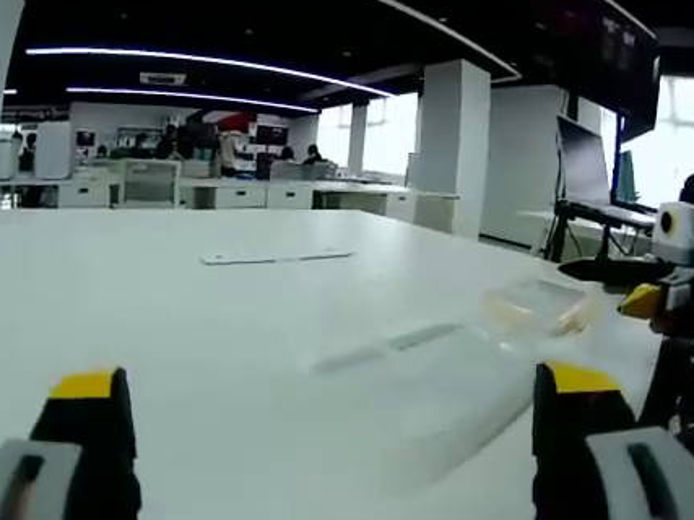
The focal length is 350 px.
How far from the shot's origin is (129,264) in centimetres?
48.0

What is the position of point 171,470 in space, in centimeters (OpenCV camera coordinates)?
(-10.0, 12.9, 15.5)

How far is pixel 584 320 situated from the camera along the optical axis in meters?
0.395

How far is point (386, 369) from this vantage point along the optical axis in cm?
30.2

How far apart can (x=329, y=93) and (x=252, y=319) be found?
20.520 ft

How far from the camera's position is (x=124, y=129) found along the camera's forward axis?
5.092 m

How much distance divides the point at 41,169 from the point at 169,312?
237.0 centimetres

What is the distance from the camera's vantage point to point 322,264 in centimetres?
62.1

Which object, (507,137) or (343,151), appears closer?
(507,137)

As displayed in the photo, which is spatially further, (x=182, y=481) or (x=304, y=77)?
(x=304, y=77)

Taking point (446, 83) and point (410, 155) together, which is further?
point (410, 155)

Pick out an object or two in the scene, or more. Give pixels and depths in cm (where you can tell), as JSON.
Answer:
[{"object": "white table", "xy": [46, 296], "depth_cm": 30.6}, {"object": "stand", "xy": [563, 231], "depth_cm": 91.4}, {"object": "clear storage box", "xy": [542, 304]}, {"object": "clear plastic lid", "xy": [428, 385]}, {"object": "thin flat strip", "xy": [278, 257], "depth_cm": 62.3}]

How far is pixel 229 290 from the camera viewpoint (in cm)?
45.1

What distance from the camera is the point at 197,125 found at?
5.303 meters

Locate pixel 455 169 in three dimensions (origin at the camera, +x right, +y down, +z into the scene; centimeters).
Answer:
(145.2, -115.7, 425.9)

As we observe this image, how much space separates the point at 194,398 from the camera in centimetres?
22.6

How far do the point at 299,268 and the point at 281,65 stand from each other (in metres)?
5.268

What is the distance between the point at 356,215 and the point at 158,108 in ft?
19.992
